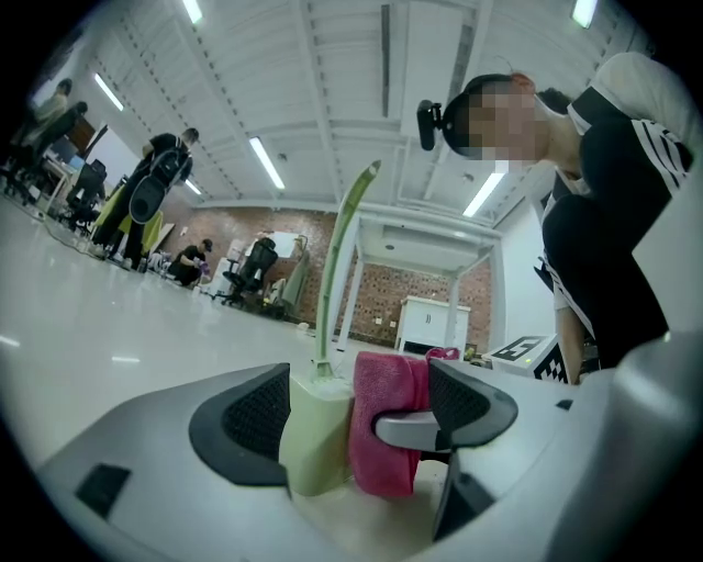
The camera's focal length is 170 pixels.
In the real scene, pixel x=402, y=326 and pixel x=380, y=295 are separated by 70.0 cm, point to point.
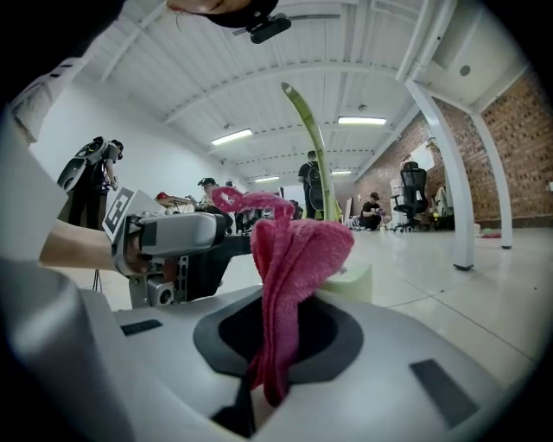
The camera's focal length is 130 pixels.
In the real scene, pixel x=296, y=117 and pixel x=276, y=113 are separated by 52.4 cm, point to point.
